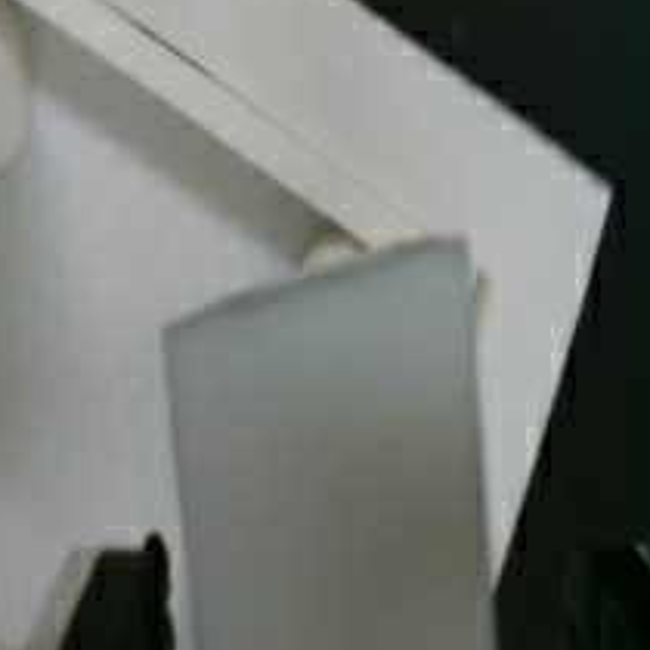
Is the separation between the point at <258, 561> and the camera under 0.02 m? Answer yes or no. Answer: no
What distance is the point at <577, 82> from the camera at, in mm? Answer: 131 mm
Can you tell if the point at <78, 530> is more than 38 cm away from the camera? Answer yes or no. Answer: no
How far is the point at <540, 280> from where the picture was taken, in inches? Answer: 4.3 in
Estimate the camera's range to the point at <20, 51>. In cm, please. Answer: 13.7 cm
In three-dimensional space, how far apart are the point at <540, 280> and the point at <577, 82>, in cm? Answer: 4.2 cm
